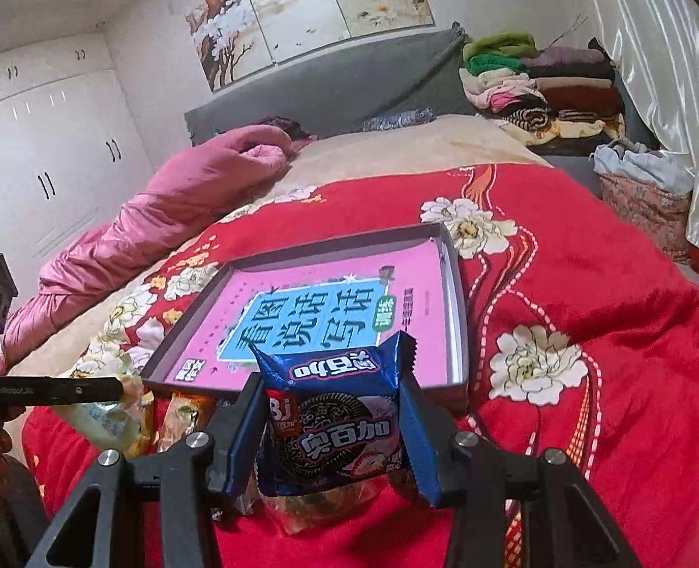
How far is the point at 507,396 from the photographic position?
0.572 ft

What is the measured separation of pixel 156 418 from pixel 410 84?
6.874 feet

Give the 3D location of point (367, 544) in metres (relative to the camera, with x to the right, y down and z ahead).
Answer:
(0.012, 0.143, 0.128)

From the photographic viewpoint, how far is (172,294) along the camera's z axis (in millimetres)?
412

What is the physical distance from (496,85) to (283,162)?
116.2cm

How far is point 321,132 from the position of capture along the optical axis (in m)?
1.939

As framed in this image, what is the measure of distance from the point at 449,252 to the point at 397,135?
3.902 ft

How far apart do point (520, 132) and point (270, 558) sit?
1650mm

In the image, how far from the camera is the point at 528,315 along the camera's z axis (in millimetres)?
222

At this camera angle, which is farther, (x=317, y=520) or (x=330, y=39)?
(x=330, y=39)

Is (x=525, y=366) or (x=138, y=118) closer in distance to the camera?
(x=525, y=366)

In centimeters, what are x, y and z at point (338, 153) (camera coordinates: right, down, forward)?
(-3.8, -52.9, 118.7)

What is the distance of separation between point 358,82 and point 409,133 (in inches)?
33.76

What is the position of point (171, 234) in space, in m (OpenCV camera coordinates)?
(-0.486, -0.141, 0.749)

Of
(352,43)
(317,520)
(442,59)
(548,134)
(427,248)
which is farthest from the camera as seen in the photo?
(352,43)

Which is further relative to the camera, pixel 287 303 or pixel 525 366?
pixel 287 303

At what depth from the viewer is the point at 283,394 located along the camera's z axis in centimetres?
9.9

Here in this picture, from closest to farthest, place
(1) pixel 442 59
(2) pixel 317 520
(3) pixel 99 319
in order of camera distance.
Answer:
(2) pixel 317 520 < (3) pixel 99 319 < (1) pixel 442 59

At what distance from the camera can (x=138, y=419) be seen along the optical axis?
187 mm

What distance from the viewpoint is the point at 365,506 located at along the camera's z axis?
0.492 ft

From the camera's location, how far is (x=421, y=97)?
5.568ft

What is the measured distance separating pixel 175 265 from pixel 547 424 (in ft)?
2.088

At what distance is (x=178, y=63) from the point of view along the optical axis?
74.88 inches
